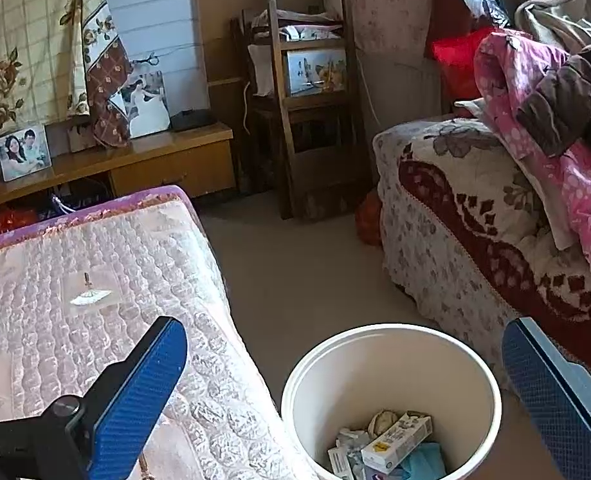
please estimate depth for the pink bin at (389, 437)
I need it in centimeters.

Roughly 56.3 cm.

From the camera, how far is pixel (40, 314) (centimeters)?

Pixel (40, 314) sits about 52.0 cm away.

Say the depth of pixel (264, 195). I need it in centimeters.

It's 199.8 cm away.

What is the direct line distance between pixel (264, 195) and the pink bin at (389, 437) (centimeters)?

approx 156.1 cm

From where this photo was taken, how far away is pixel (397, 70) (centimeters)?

I'd say 160.0 cm.

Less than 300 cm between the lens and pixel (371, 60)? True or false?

true

